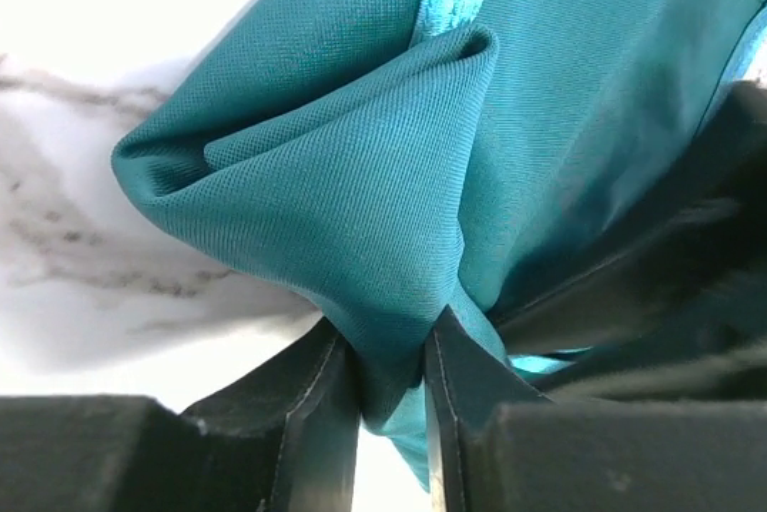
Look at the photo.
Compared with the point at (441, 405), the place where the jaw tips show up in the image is higher.
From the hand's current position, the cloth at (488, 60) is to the right.
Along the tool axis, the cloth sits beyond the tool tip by 19 mm.
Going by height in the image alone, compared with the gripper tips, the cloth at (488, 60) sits higher.
